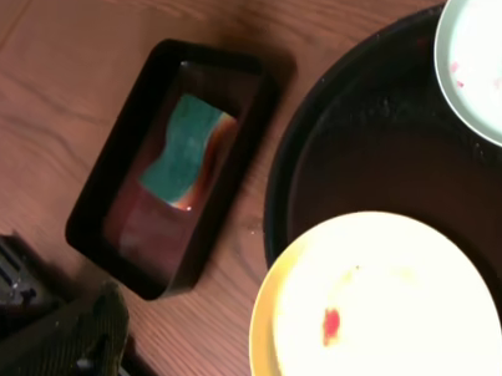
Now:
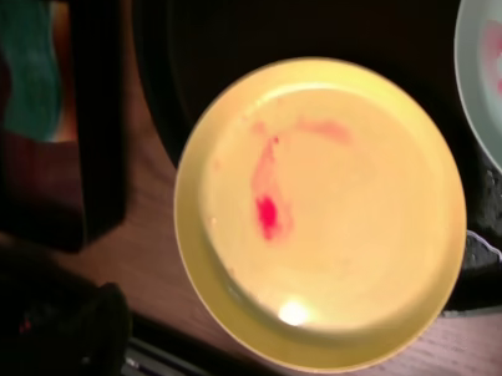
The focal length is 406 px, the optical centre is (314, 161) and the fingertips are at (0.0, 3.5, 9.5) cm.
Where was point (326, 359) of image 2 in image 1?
out of view
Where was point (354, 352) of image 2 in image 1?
out of view
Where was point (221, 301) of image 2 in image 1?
out of view
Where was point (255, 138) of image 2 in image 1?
[342, 263]
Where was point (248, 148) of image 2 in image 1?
[333, 268]
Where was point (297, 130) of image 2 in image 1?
[376, 265]
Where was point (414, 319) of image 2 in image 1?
out of view
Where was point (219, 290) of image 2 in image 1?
out of view
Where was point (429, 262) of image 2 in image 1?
out of view
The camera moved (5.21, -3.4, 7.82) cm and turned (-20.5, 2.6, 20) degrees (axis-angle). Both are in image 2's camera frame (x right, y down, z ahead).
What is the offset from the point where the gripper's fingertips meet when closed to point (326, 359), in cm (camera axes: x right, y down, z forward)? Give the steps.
In image 1: out of view, so can't triangulate
Depth by eye ≈ 24.9 cm
Right of the camera = (x − centre x) × depth ÷ focal length = (326 − 314) × 24.9 ÷ 406 = 0.7 cm
Down from the camera = (y − centre y) × depth ÷ focal length = (359 − 161) × 24.9 ÷ 406 = 12.1 cm
Offset = (right, down, depth) − fingertips = (0.7, 12.1, 24.9) − (0.0, 3.5, 9.5) = (0.7, 8.6, 15.4) cm
Between the fingers? no
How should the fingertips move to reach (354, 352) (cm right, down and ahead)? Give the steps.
In image 1: out of view, so can't triangulate
Depth by eye ≈ 24.3 cm
Right of the camera ≈ 2.4 cm
Down from the camera ≈ 11.6 cm
Offset = (right, down, depth) − fingertips = (2.4, 11.6, 24.3) − (0.0, 3.5, 9.5) = (2.4, 8.1, 14.8) cm
Between the fingers? no
